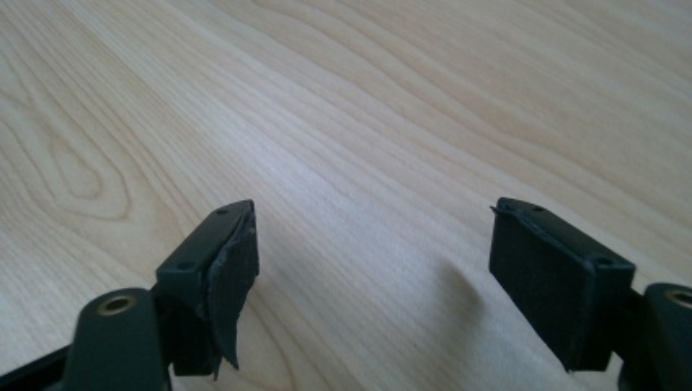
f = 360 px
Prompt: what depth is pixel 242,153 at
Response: 13.3cm

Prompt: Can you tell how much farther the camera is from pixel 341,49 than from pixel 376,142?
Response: 2.5cm

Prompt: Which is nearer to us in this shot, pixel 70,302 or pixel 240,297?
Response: pixel 240,297

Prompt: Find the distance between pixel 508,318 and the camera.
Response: 11.0cm

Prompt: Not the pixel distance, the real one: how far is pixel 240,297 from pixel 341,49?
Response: 12.7cm

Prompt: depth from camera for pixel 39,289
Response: 10.6cm

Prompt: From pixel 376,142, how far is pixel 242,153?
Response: 5.1cm

